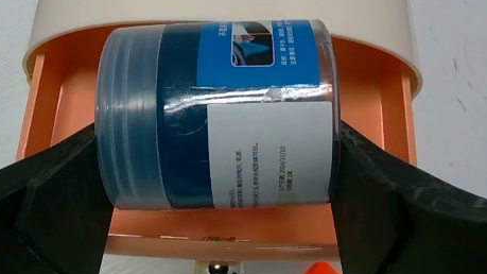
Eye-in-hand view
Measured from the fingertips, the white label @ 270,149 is 4.2 cm away.
